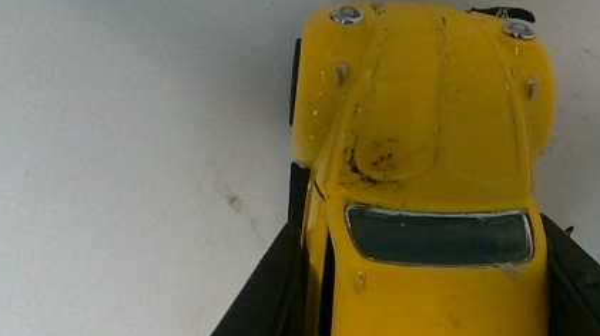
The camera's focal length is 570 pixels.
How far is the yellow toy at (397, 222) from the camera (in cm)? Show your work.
Physical span ≈ 3.5 cm
Edges: (304, 222), (540, 222)
Span in pixels = 540 − 304 = 236 px
Depth = focal length × physical span ÷ span in pixels = 570 × 3.5 ÷ 236 = 8.5 cm
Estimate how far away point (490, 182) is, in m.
0.083
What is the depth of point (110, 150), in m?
0.107
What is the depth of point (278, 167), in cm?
11.1
